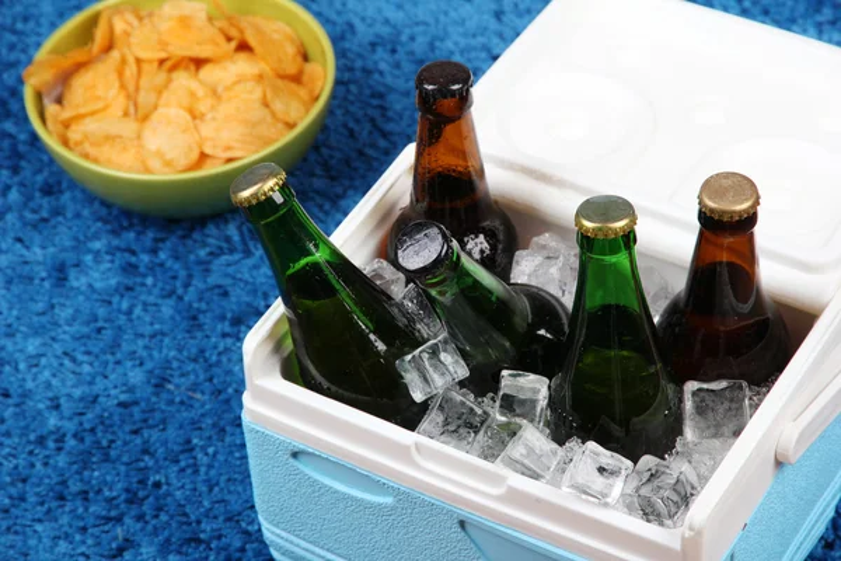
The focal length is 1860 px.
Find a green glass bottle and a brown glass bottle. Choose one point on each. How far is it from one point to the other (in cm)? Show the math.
Green glass bottle: pixel (330, 305), depth ≈ 98.8 cm
Brown glass bottle: pixel (454, 173), depth ≈ 102.9 cm
Offset across the image ≈ 9.9 cm
Depth offset = 102.9 - 98.8 = 4.1 cm
Straight-line distance = sqrt(offset across the image^2 + depth offset^2) = sqrt(9.9^2 + 4.1^2) = 10.7 cm
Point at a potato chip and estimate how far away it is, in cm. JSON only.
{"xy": [238, 129], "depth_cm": 134.9}
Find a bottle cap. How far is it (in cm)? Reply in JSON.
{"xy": [604, 216], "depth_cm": 88.5}
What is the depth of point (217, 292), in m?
1.37
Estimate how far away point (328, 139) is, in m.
1.47
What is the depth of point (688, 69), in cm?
114.6
